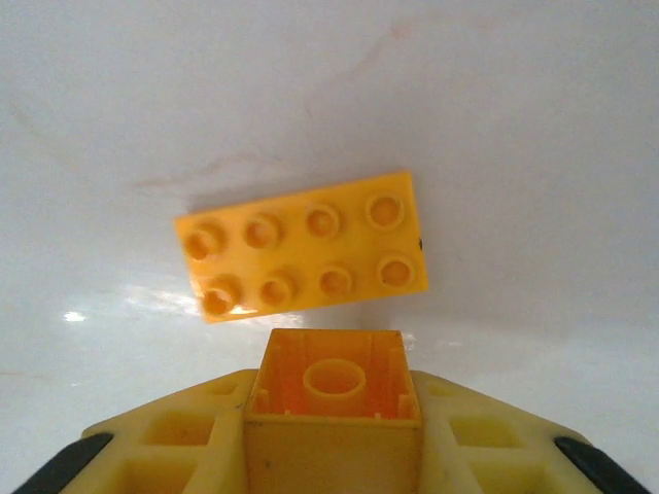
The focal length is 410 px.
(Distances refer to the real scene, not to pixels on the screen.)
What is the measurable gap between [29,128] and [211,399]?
3.80 inches

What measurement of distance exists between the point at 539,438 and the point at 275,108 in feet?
0.300

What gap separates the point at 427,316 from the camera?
0.117 metres

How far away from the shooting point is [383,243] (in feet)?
0.335

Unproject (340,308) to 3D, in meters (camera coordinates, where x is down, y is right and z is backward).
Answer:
(0.018, 0.004, -0.118)

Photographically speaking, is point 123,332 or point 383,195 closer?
point 383,195

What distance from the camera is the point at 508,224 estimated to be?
107mm

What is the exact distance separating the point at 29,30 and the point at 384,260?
0.111m

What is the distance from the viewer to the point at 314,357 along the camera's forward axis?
0.098m

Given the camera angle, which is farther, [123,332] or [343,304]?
[123,332]

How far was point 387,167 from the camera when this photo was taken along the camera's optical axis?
106mm

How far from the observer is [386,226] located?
0.099 meters

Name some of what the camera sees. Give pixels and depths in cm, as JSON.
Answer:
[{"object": "small yellow brick", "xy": [335, 396], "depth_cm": 8.1}, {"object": "flat yellow eight-stud brick", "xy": [300, 258], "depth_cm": 10.5}]

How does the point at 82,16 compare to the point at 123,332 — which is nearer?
the point at 82,16

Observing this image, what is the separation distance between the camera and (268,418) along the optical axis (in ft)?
0.235

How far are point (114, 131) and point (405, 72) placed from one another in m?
0.080

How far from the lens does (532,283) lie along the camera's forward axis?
111mm

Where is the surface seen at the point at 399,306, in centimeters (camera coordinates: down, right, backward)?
(1.7, 2.1, -11.7)
